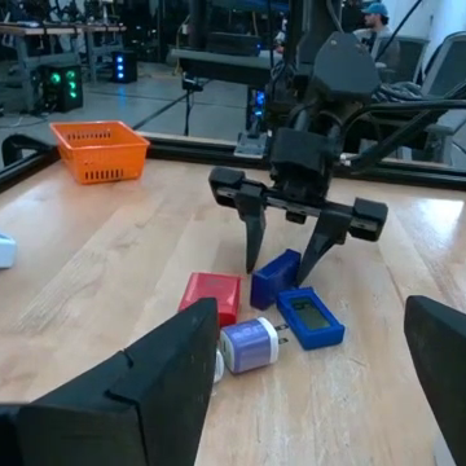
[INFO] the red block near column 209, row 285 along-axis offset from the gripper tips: 23 cm
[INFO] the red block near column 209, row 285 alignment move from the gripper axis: 6 cm to the left / 10 cm down
